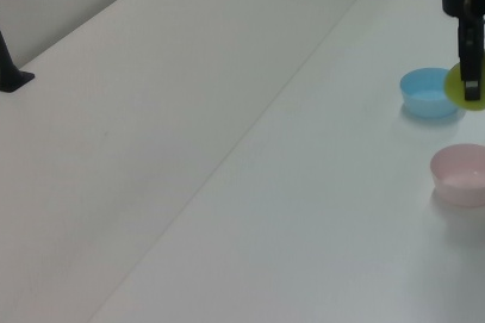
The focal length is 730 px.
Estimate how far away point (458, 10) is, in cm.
93.9
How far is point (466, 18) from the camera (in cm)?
94.2
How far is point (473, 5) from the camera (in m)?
0.930
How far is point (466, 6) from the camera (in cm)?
93.2
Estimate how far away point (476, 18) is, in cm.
94.1
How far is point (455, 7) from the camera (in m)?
0.940
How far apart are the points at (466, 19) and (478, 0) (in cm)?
2.9
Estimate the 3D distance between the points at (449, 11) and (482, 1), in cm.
4.4
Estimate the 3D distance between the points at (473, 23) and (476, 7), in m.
0.021
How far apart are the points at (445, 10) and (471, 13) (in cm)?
3.8
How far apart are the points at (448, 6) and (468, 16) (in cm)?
3.0
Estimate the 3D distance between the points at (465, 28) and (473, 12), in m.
0.024
